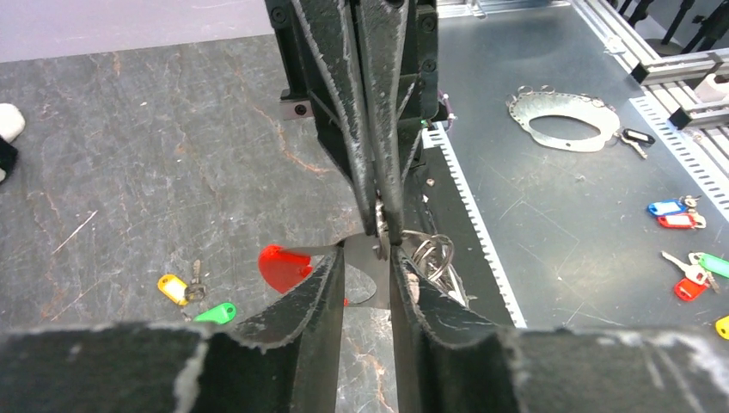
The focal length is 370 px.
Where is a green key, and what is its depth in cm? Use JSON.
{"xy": [712, 262], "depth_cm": 46.8}
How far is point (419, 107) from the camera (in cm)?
17.3
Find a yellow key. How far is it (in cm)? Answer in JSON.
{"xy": [170, 284], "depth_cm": 43.4}
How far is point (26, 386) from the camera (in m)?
0.03
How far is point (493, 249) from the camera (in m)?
0.47
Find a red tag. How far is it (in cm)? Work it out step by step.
Pixel: (682, 219)
Endpoints: (658, 221), (695, 221)
Size in the image = 695 − 658 = 37 px
Real size ≈ 4.9 cm
Depth = focal length × real size ÷ size in the image = 370 × 4.9 ÷ 37 = 49.0 cm
